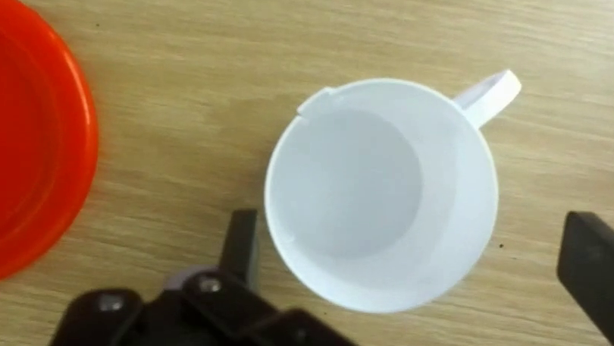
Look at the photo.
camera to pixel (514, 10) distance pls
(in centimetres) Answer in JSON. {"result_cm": 26.2}
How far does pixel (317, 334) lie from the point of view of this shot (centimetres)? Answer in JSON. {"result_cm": 9.2}
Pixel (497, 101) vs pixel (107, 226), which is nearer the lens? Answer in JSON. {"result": "pixel (497, 101)"}
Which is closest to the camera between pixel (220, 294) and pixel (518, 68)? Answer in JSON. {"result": "pixel (220, 294)"}
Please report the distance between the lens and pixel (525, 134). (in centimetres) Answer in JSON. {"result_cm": 26.5}
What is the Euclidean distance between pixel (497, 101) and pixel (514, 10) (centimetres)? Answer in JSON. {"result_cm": 10.0}
